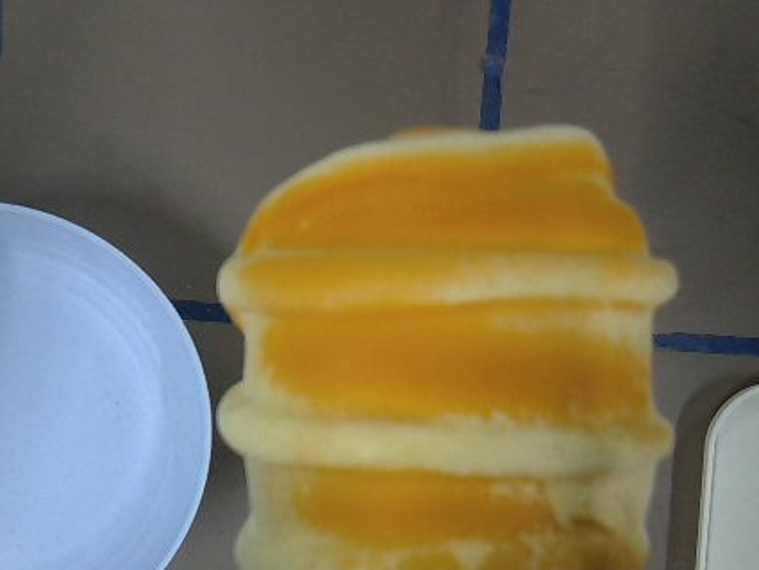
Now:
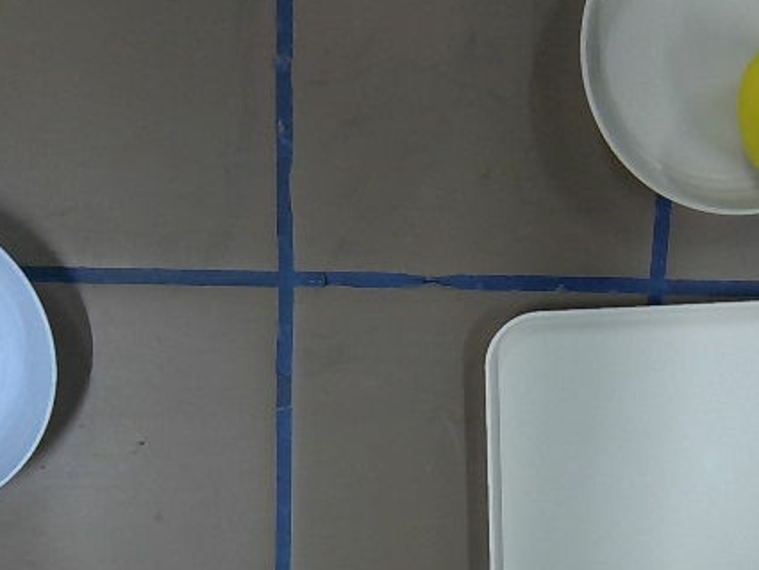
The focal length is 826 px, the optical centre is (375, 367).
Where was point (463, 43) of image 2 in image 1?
[712, 56]
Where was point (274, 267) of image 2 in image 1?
hidden
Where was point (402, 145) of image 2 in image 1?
[628, 174]
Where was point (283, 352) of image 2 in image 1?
hidden
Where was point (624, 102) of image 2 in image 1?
out of view
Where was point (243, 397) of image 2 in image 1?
hidden
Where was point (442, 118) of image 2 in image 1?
[678, 145]
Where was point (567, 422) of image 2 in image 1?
out of view
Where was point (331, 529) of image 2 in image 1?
out of view
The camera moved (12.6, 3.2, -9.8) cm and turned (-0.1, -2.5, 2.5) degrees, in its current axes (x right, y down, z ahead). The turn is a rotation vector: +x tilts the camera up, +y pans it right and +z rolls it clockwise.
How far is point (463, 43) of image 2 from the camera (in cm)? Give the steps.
Match in image 1: (712, 56)
Lens distortion: small
Corrected for the turn = (712, 56) rotated by (0.1, 2.5, -2.5) degrees = (741, 33)
Shift in x = 741 - 463 = 278 px
Pixels from centre = 741 - 375 = 366 px
Depth = (focal length * move right - pixels from centre * move ahead) / shift = (826 * 12.6 - 366 * (-9.8)) / 278 = (10407.6 - (-3586.8)) / 278 = 13994.4 / 278 = 50.3 cm
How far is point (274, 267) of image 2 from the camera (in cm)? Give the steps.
Match in image 1: hidden, so can't triangulate
Estimated depth ≈ 52.3 cm
